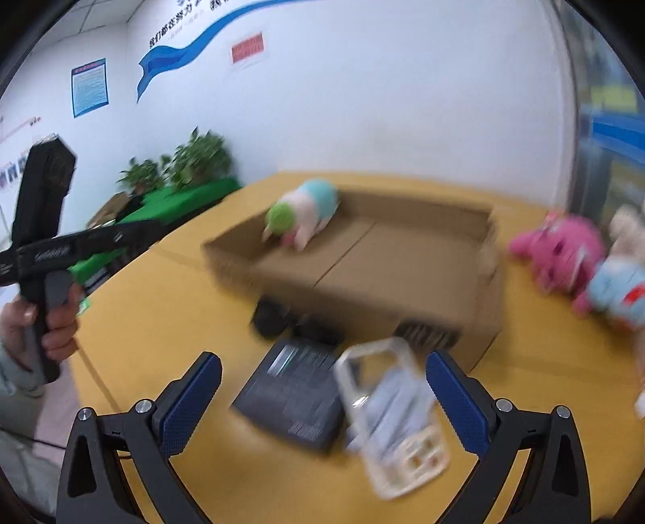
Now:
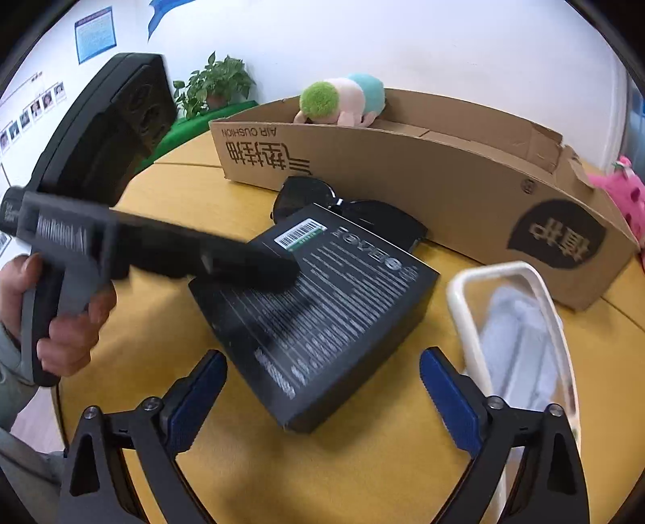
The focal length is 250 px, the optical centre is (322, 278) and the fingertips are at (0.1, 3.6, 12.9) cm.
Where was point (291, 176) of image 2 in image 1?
[262, 295]
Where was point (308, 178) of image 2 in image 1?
[274, 297]
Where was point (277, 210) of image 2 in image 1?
[252, 324]
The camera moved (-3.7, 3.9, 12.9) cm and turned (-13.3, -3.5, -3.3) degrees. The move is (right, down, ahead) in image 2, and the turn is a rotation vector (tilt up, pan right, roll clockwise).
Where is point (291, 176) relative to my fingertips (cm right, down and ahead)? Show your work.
Match in image 1: (262, 295)
Lens distortion: too large to triangulate
Depth by eye: about 22.2 cm
Right of the camera: about -2.9 cm
Down from the camera: about -9.7 cm
From the fingertips = (right, down, depth) - fingertips = (-2.9, -9.7, 22.2) - (0.1, 3.6, 12.9) = (-3.0, -13.3, 9.3) cm
Between the fingers? no
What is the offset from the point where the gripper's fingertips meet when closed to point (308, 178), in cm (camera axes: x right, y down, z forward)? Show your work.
Match in image 1: (274, 297)
Lens distortion: too large to triangulate
Depth by eye: about 21.1 cm
Right of the camera: about -1.2 cm
Down from the camera: about -9.0 cm
From the fingertips = (right, down, depth) - fingertips = (-1.2, -9.0, 21.1) - (0.1, 3.6, 12.9) = (-1.3, -12.6, 8.2) cm
Between the fingers? no
